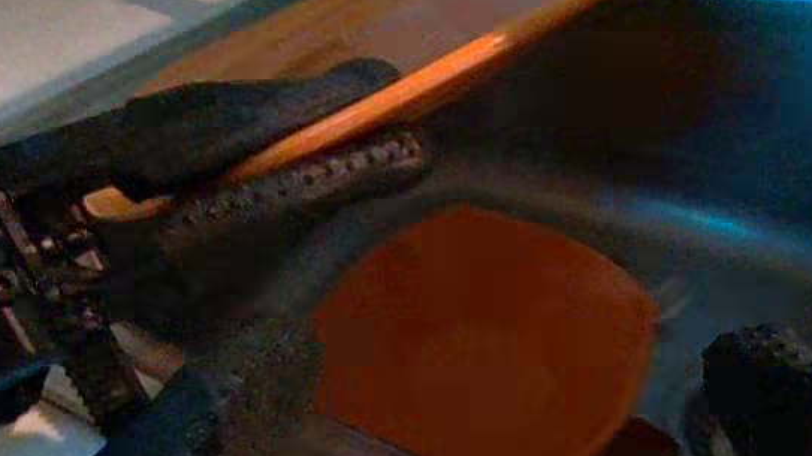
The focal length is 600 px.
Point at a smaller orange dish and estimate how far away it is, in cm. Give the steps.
Position in the image: (488, 343)
Edge pixels: (337, 287), (636, 400)
Apparent size = sqrt((636 - 337)^2 + (400 - 287)^2) = 320 px
Actual size: about 19.8 cm
Distance = focal length * actual size / apparent size = 600 * 19.8 / 320 = 37.1 cm
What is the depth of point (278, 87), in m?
0.117
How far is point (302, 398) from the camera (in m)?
0.095
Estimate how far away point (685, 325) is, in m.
0.410
